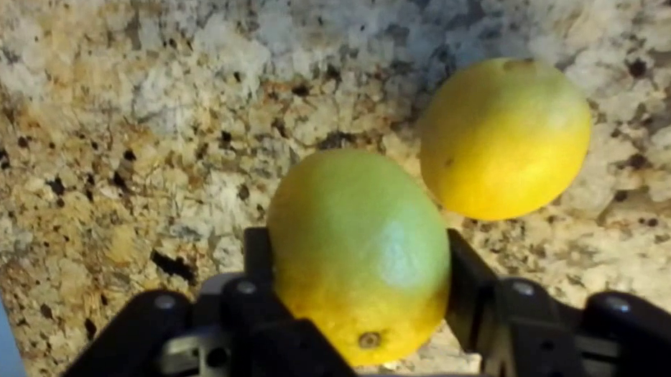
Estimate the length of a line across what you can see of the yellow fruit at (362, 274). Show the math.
Actual size ≈ 6.4 cm
Endpoints: (347, 149), (373, 363)
Apparent size = sqrt((373 - 347)^2 + (363 - 149)^2) = 216 px
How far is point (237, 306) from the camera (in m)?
0.117
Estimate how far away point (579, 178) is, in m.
0.224
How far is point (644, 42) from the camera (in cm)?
20.0
